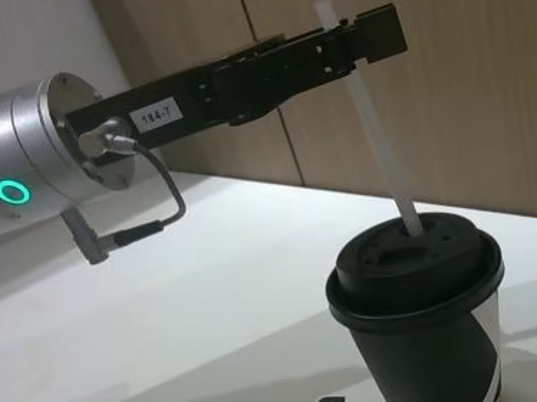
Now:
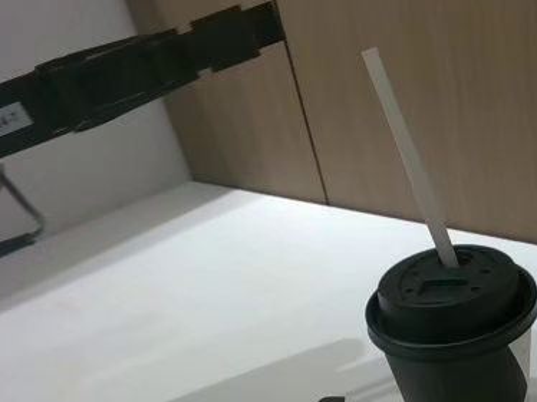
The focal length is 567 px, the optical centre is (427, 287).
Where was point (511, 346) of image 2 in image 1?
[475, 312]
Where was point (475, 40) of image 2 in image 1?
[438, 5]
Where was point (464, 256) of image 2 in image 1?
[427, 224]
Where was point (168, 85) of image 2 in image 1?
moved
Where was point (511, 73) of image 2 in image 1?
[477, 38]
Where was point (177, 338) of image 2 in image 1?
[151, 327]
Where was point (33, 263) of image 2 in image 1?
[6, 261]
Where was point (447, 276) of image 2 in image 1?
[407, 244]
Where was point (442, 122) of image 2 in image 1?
[411, 93]
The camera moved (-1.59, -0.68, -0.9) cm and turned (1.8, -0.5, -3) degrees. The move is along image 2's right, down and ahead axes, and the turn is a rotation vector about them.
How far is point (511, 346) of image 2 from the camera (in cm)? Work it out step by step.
In image 1: (475, 312)
Lens distortion: small
Without the rotation = (475, 312) rotated by (-1.8, 0.5, 3) degrees = (478, 333)
Shift in x = 478 − 511 = -33 px
Pixels from centre = 478 − 427 = 51 px
Depth = (focal length × move right − pixels from centre × move ahead) / shift = (567 × (-1.59) − 51 × (-0.9)) / (-33) = (-901.53 − (-45.9)) / (-33) = -855.63 / (-33) = 25.9 cm
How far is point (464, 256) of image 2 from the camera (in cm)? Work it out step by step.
In image 1: (427, 224)
Lens distortion: small
Without the rotation = (427, 224) rotated by (-1.8, 0.5, 3) degrees = (435, 242)
Shift in x = 435 − 464 = -29 px
Pixels from centre = 435 − 427 = 8 px
Depth = (focal length × move right − pixels from centre × move ahead) / shift = (567 × (-1.59) − 8 × (-0.9)) / (-29) = (-901.53 − (-7.2)) / (-29) = -894.33 / (-29) = 30.8 cm
